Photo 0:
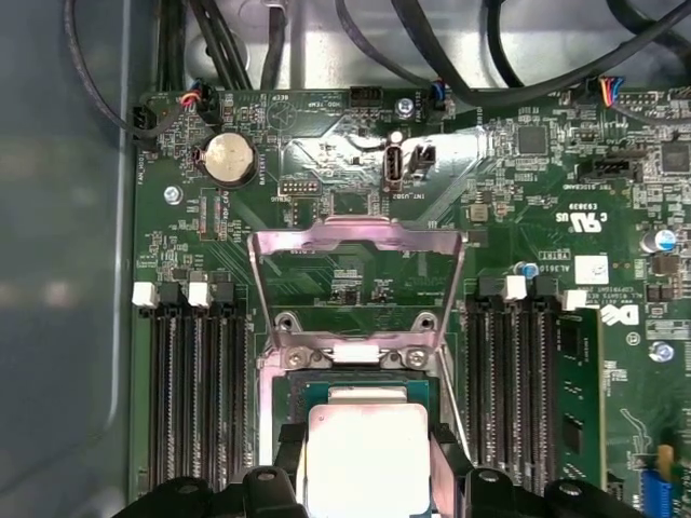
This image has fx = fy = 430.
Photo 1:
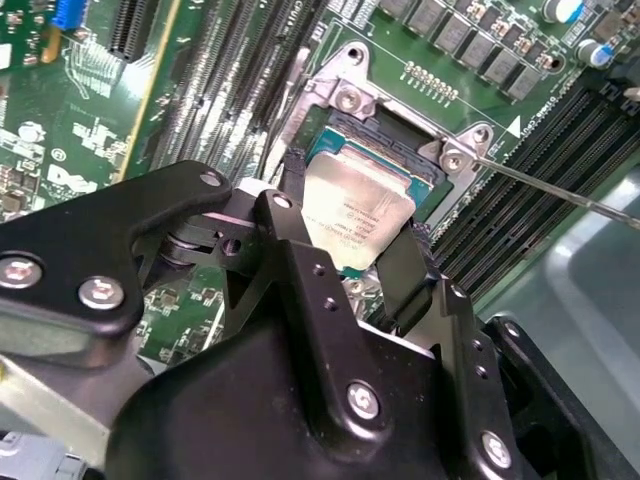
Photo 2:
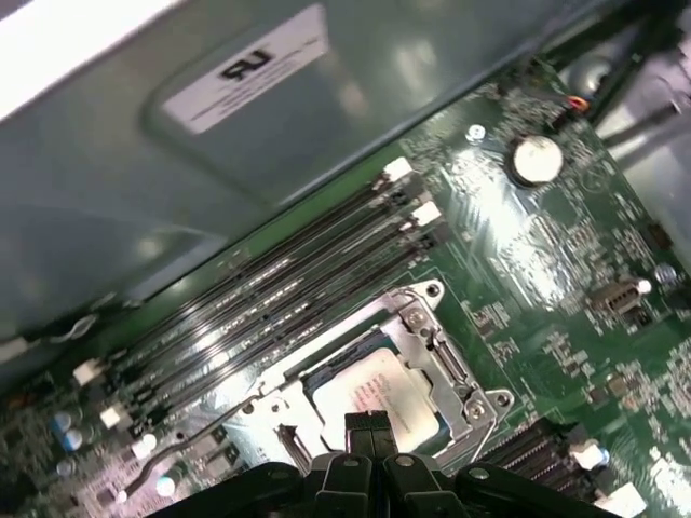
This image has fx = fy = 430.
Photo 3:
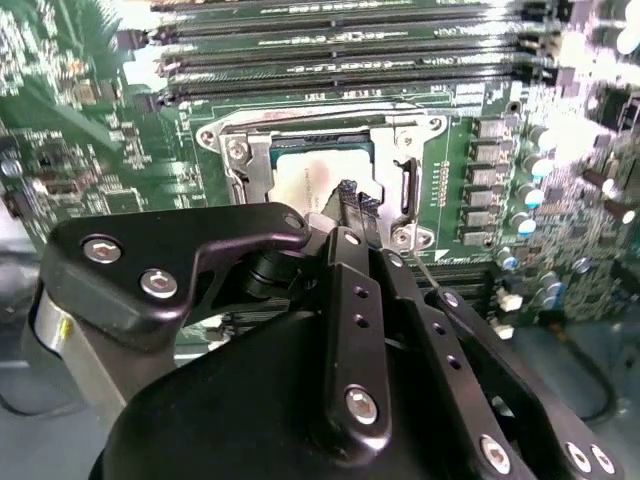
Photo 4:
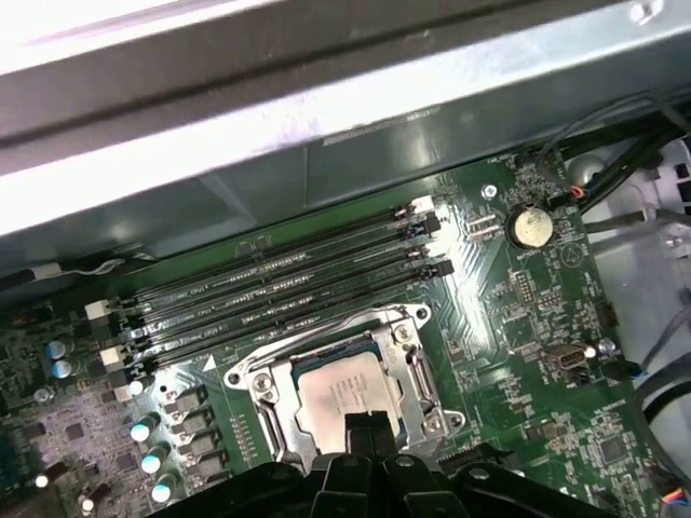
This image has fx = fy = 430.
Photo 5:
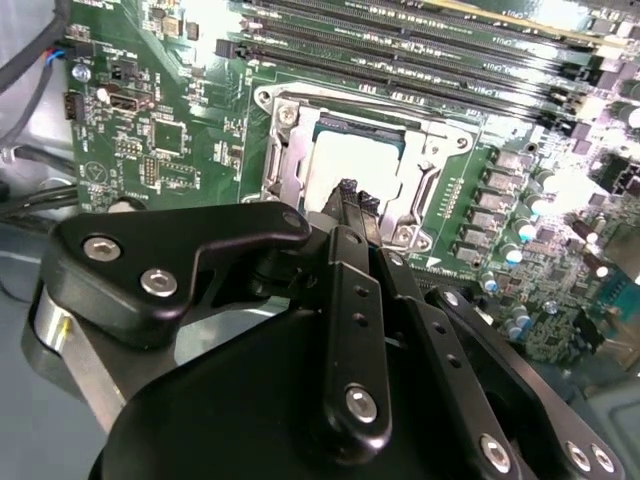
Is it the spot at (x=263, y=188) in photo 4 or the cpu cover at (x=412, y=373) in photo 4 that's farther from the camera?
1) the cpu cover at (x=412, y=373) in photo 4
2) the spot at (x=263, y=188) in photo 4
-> 1
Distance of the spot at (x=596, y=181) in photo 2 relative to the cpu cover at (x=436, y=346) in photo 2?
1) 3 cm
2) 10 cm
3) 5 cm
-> 2
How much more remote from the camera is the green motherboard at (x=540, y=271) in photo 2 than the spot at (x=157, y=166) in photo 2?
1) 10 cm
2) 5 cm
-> 1
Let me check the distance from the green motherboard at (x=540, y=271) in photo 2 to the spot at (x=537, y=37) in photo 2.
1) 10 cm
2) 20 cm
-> 1
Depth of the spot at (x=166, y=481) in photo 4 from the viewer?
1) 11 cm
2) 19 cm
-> 2
